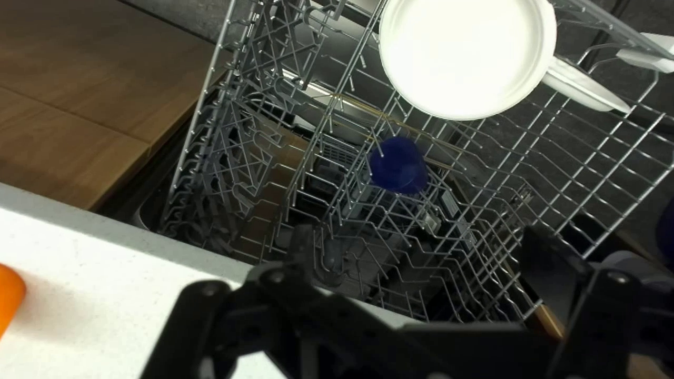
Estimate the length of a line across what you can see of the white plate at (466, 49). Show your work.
True span ≈ 17.5 cm
Edges: (382, 60), (551, 60)
Span in pixels = 551 − 382 = 169 px
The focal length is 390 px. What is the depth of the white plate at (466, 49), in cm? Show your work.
Depth = focal length × true span ÷ span in pixels = 390 × 17.5 ÷ 169 = 40.4 cm
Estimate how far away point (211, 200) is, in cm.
50.0
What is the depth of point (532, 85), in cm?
40.3
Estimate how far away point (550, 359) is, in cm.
7.8
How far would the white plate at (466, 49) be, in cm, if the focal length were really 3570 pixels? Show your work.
Depth = focal length × true span ÷ span in pixels = 3570 × 17.5 ÷ 169 = 369.7 cm
